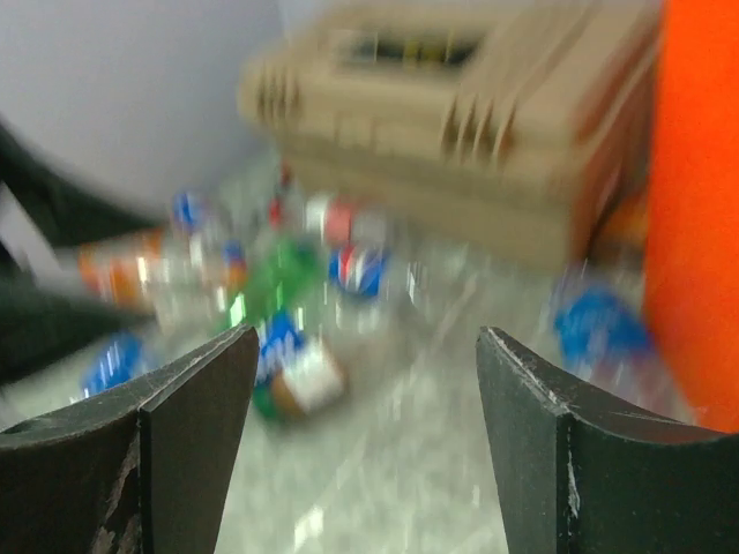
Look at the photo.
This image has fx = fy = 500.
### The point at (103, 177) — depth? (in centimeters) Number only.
73.9

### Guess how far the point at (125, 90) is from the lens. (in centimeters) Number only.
72.7

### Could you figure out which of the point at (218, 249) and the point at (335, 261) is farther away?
point at (218, 249)

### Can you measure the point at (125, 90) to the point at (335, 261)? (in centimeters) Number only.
42.1

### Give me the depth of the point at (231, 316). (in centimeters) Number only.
56.6

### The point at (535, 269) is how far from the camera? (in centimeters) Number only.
53.2

